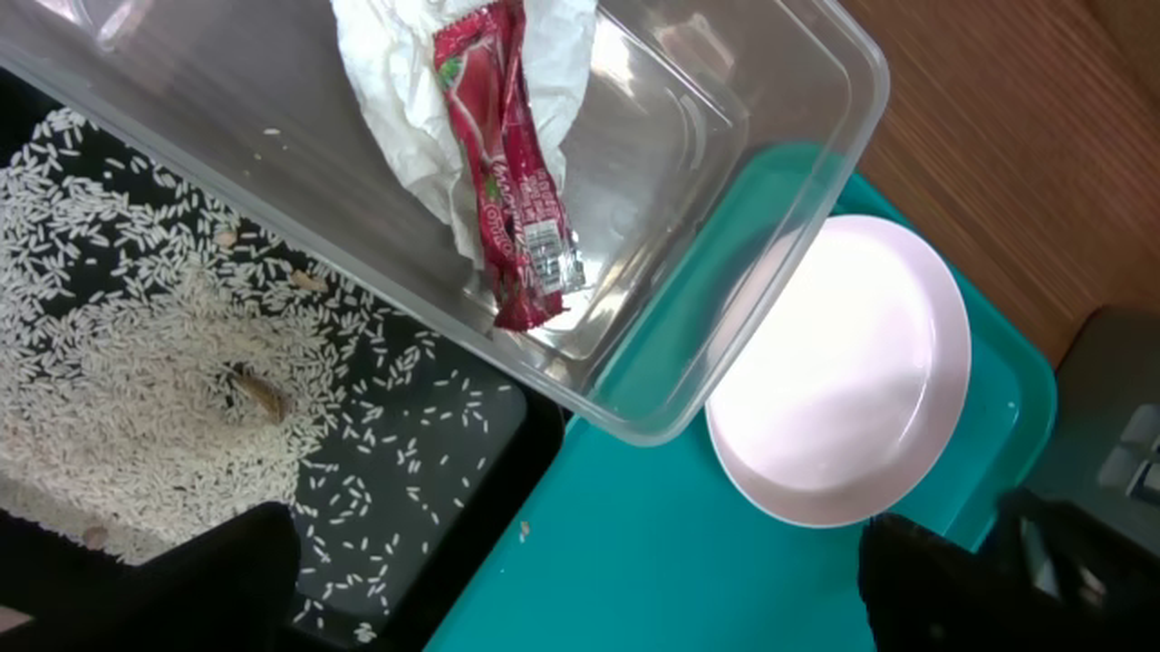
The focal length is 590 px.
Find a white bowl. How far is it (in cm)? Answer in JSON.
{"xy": [840, 395], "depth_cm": 36.8}
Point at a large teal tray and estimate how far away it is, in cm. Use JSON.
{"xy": [655, 567], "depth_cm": 34.8}
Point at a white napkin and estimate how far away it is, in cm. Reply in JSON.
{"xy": [388, 28], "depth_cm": 23.8}
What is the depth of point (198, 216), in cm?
25.9
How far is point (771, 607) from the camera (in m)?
0.38
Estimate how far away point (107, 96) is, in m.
0.24
